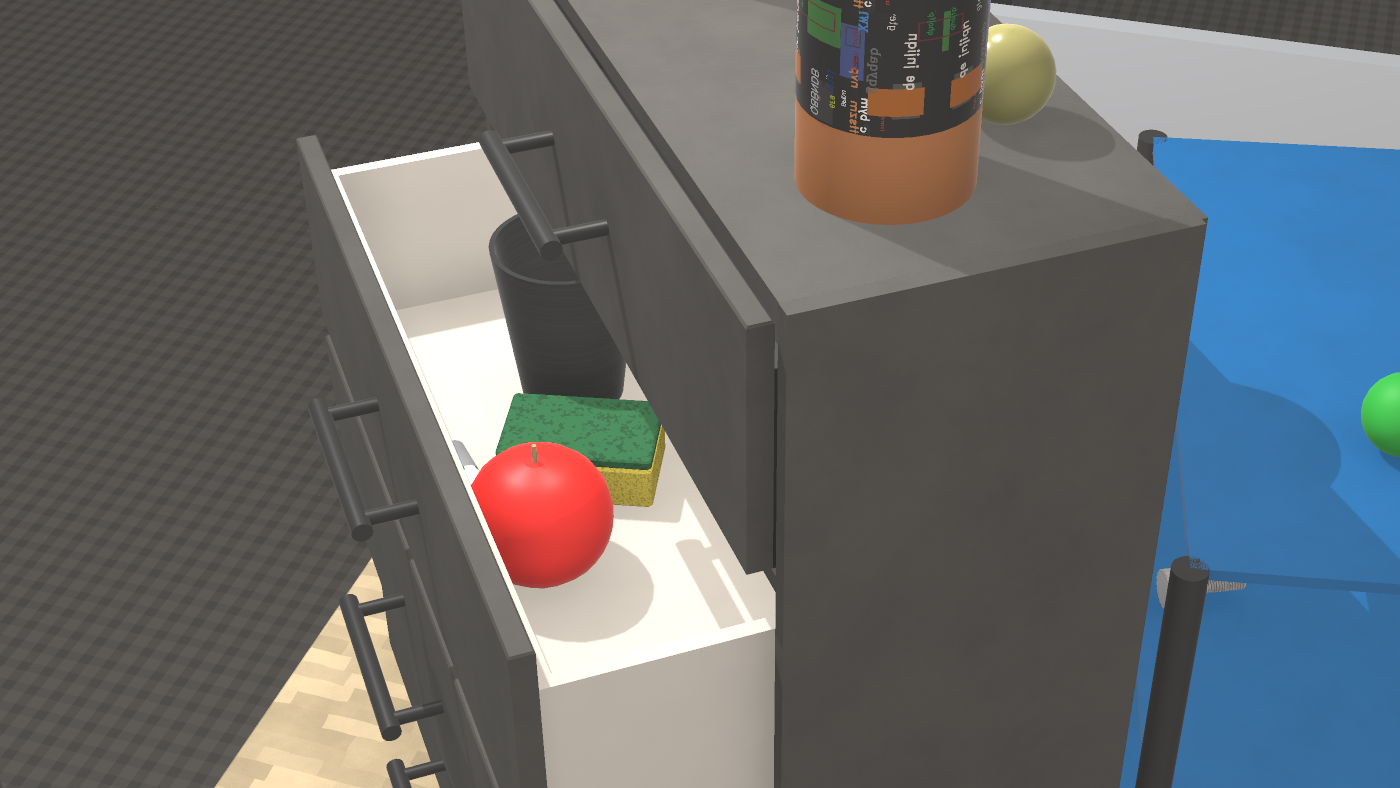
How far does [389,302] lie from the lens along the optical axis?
1.10 meters

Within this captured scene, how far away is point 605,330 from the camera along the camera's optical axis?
1.15 meters

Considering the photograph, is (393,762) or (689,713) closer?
(689,713)

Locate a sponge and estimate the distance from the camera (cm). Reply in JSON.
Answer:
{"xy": [597, 436], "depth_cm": 111.9}

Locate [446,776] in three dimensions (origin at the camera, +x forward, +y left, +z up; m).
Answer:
(1.282, 0.158, -0.238)

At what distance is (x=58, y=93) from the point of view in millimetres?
3436

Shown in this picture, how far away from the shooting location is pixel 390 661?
1.45 metres

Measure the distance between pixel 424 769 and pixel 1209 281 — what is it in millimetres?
551

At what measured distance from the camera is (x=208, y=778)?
2.20 metres

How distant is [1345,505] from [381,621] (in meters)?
0.73

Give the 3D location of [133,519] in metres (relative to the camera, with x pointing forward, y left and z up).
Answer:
(2.548, 0.701, -0.155)

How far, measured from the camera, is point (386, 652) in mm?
1456

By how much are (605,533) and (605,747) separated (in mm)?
170

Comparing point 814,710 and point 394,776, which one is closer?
point 814,710

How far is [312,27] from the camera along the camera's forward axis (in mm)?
3617

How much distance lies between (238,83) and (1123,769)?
8.125 feet

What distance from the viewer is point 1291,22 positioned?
3.58 meters

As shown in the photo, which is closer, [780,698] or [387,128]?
[780,698]
